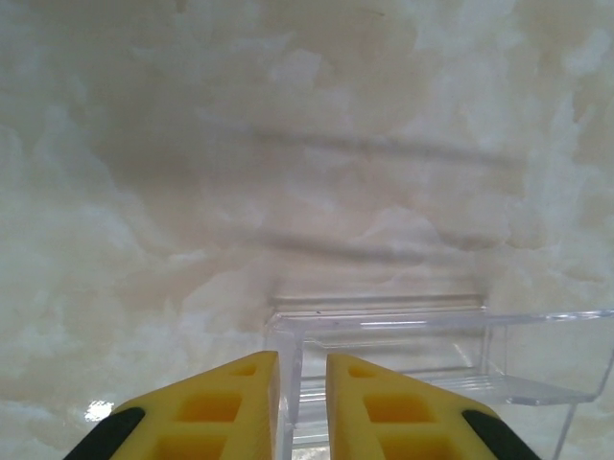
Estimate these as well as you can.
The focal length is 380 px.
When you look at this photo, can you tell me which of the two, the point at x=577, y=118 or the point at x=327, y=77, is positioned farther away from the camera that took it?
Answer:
point at x=577, y=118
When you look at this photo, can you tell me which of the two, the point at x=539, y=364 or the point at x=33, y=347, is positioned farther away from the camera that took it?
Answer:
point at x=539, y=364
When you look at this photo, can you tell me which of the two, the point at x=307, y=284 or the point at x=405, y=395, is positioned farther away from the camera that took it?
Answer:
point at x=307, y=284
